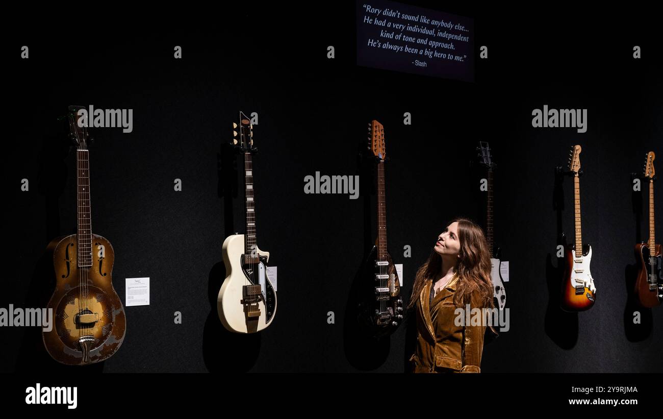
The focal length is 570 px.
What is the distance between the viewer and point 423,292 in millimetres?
3023

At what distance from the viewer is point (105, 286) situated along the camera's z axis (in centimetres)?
265

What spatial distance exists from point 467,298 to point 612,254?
7.14 ft

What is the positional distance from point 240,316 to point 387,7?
218cm

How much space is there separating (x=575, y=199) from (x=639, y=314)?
1178 mm

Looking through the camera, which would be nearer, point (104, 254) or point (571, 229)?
point (104, 254)

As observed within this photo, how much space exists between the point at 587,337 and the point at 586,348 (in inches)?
3.2

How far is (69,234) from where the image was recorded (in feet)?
9.26

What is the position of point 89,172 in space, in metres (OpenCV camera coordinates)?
(-1.19, -0.18, 2.79)

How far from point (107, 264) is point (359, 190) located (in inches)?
62.1

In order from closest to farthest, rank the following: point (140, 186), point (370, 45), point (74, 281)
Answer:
point (74, 281)
point (140, 186)
point (370, 45)

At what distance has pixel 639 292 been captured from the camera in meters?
4.23

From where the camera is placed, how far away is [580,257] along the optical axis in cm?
399

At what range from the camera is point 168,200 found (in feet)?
10.2

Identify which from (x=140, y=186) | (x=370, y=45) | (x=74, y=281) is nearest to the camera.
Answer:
(x=74, y=281)

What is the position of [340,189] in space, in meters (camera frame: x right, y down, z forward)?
(0.06, -0.12, 3.53)

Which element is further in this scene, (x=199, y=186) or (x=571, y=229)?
(x=571, y=229)

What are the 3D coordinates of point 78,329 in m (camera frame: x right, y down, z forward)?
(-1.14, 0.54, 2.57)

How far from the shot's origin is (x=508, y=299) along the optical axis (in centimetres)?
407

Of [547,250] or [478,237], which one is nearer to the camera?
[478,237]

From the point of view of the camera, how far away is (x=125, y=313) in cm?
292

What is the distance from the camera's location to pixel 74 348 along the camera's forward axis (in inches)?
101

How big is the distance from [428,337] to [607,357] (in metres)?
2.26
